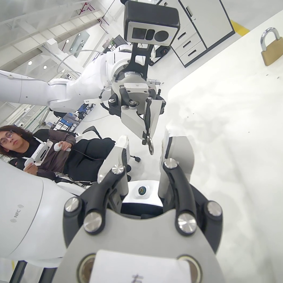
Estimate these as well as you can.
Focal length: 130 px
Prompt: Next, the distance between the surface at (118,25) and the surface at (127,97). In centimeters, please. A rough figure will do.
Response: 645 cm.

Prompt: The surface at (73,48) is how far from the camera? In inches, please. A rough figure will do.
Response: 187 in.

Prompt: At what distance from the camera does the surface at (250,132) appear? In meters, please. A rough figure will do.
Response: 0.21 m.

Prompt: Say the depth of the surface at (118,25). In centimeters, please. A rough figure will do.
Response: 466 cm.

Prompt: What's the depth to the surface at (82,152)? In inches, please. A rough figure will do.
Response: 47 in.

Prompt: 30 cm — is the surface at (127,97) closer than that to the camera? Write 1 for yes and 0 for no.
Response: 1

